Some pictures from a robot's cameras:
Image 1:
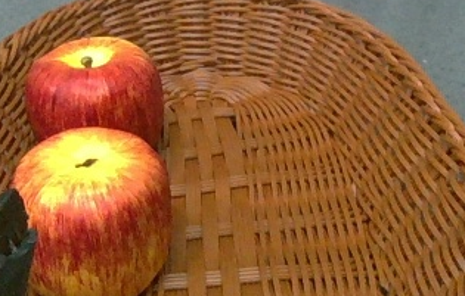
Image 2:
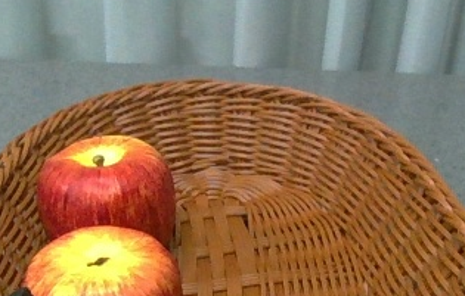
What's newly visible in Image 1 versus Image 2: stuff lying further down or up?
Down
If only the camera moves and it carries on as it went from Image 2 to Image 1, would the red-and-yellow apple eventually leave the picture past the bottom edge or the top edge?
The top edge
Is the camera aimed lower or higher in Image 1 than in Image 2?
Lower
